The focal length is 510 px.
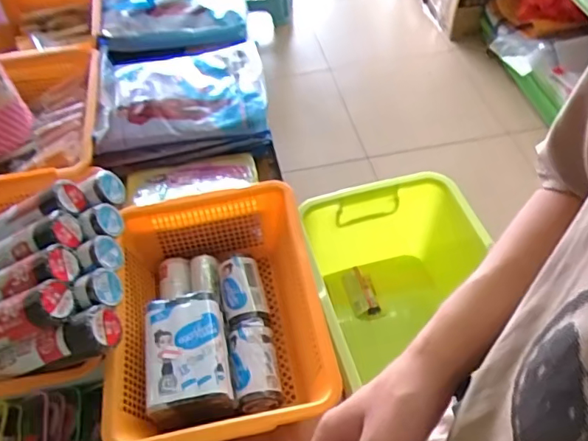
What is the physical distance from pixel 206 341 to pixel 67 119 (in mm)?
583

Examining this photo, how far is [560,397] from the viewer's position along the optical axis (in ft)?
0.866

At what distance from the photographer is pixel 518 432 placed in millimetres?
300

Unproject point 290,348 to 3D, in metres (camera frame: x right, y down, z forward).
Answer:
(-0.006, 0.200, 0.795)

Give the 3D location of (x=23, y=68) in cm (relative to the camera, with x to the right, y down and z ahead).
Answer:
(-54.8, -30.7, 102.9)

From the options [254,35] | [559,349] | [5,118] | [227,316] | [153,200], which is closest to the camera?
[559,349]

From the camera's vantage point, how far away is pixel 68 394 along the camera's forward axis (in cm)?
70.9

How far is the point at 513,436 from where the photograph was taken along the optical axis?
30.9cm

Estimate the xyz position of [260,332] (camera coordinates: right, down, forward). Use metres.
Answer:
(-0.048, 0.160, 0.729)

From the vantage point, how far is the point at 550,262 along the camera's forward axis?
0.302 meters

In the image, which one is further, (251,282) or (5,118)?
(251,282)

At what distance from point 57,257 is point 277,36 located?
7.823 feet

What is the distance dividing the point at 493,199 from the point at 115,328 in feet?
6.415

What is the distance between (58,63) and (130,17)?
234 millimetres

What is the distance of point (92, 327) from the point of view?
60.3 cm

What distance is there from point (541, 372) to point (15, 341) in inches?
23.53

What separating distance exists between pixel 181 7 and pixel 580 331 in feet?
4.010

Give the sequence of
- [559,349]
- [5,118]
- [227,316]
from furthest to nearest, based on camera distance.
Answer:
[227,316] → [5,118] → [559,349]

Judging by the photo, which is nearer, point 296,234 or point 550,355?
point 550,355

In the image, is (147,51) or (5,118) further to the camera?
(147,51)

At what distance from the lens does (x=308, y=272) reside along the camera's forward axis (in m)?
0.852

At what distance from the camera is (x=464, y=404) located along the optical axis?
0.360 m

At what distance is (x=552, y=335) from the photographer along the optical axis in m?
0.282
